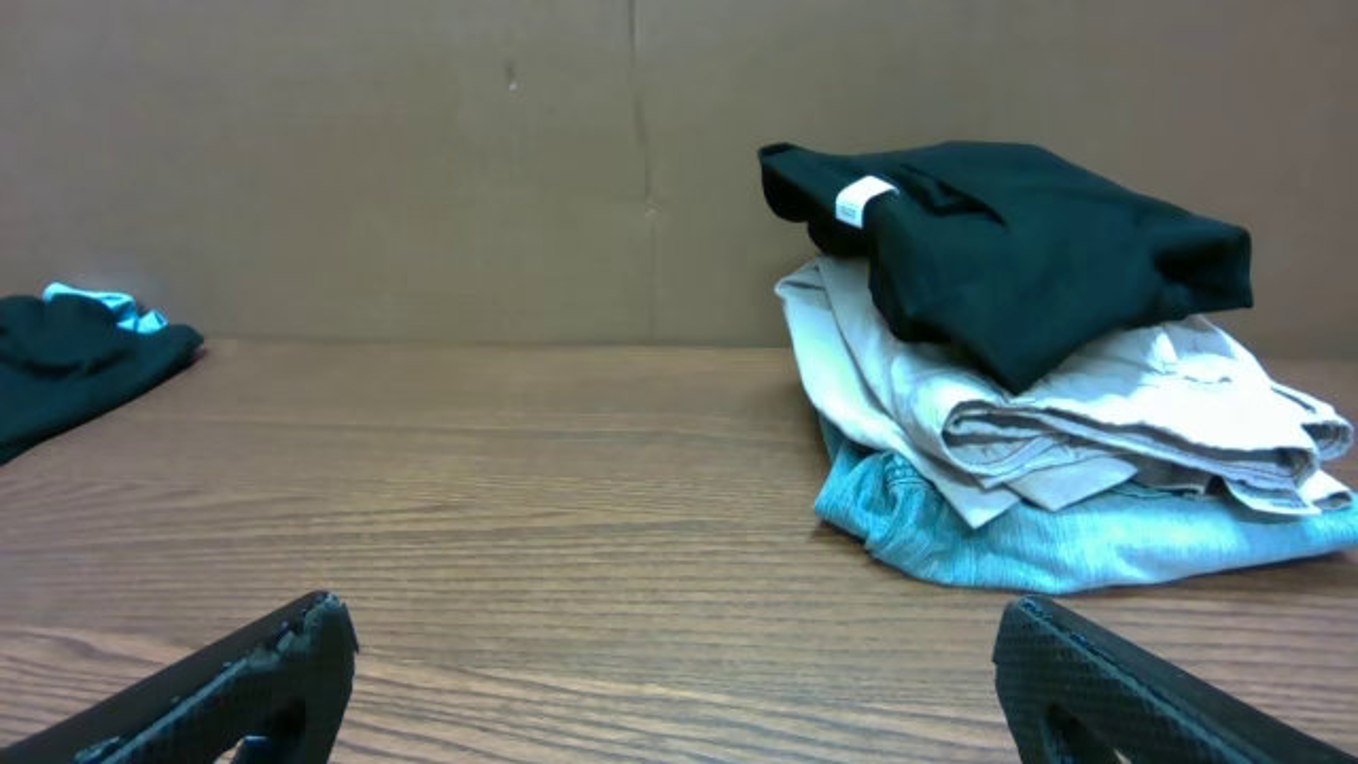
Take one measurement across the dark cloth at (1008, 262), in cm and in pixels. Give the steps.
Real span ≈ 23.4 cm
Opposite edges: (762, 165), (1158, 322)
Apparent span = √((1158 − 762)² + (322 − 165)²) = 426 px
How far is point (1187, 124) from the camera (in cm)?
50.3
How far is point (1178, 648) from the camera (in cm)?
31.0
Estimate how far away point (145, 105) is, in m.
0.599
